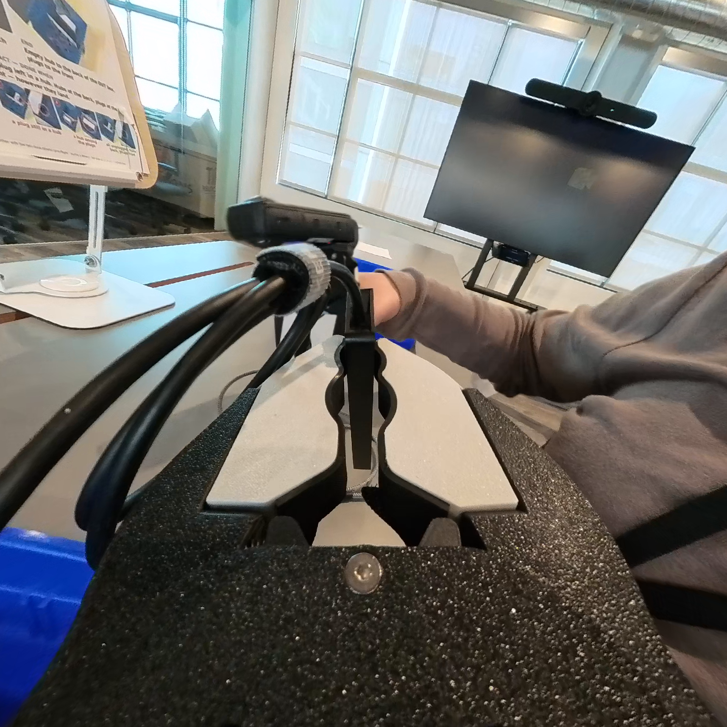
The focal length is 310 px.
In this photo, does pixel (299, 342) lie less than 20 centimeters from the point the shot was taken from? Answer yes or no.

Yes

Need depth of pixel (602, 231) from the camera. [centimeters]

248

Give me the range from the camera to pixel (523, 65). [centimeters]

319

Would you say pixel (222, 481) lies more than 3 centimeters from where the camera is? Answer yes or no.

Yes

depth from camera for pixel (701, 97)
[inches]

118

